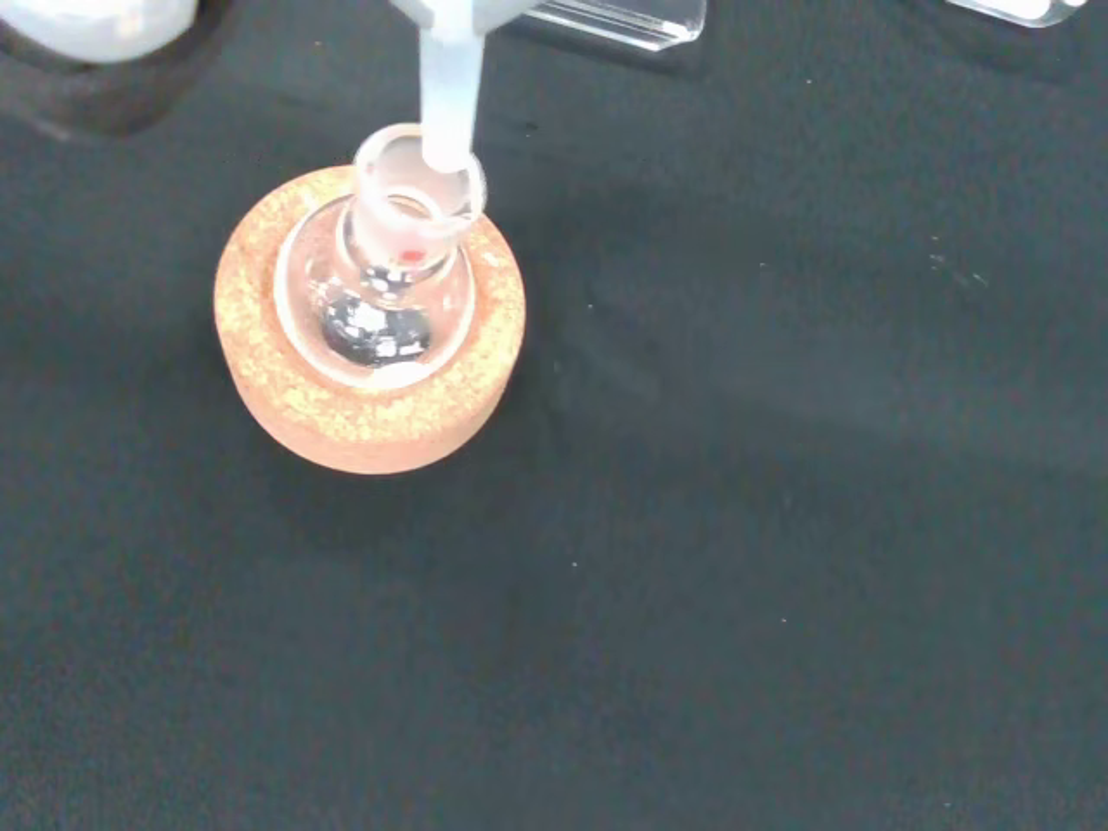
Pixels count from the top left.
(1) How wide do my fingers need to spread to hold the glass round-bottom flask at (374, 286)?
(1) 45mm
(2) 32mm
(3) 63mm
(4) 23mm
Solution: 1
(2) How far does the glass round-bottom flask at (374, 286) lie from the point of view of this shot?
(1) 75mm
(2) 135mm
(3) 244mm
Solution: 3
